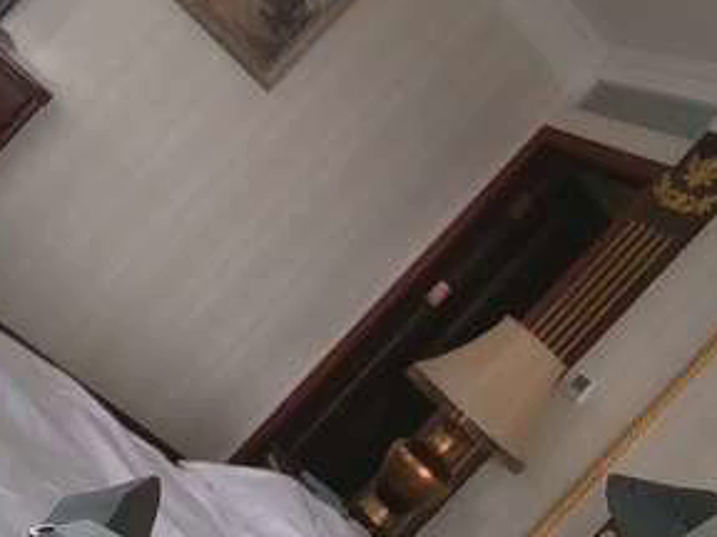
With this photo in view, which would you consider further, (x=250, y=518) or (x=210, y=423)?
(x=210, y=423)

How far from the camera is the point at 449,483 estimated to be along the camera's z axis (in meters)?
2.843

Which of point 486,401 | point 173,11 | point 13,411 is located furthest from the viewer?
point 173,11

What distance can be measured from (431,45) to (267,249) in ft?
3.351

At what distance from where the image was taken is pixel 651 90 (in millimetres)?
3708

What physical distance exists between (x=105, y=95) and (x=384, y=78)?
1.061m

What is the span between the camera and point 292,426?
13.007 feet

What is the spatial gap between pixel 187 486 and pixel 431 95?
2429mm

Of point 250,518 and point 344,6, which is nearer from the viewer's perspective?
point 250,518

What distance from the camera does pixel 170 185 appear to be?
3.633 m

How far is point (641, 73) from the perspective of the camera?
12.475 ft

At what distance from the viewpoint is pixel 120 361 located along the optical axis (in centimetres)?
376.8

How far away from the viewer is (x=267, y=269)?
3.874m

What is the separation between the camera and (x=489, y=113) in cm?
400.4

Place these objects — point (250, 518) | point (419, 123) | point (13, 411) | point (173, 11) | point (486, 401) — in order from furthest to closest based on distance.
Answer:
1. point (419, 123)
2. point (173, 11)
3. point (486, 401)
4. point (250, 518)
5. point (13, 411)

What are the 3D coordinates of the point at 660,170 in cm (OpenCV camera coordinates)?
(102.3, -33.3, 335.4)

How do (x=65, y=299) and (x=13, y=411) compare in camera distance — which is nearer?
(x=13, y=411)

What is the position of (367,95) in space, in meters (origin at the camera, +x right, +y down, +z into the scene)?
(0.031, -0.668, 3.800)

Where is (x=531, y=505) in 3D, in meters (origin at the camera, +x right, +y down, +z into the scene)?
(0.483, 0.667, 2.762)

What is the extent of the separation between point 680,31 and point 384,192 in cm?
125.2

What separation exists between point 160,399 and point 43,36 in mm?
1454

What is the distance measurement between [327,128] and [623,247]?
1234 mm

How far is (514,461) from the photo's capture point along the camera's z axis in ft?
8.984
